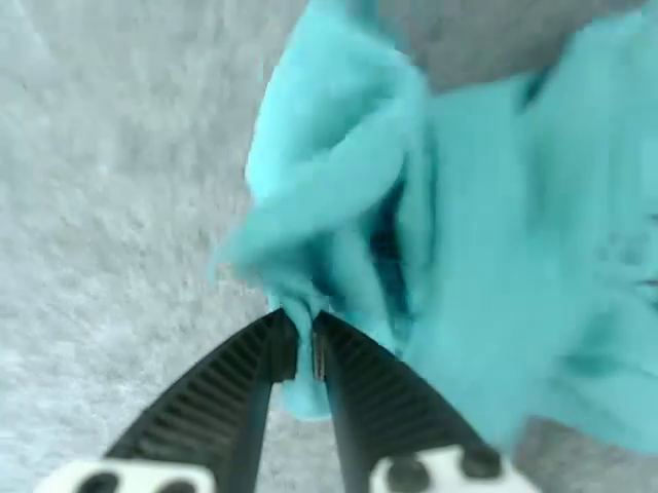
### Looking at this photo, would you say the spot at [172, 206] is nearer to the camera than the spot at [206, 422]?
No

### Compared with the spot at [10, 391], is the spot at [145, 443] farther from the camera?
No

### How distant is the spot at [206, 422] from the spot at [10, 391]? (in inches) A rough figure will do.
7 inches

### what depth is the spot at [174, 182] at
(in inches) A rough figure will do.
7 inches

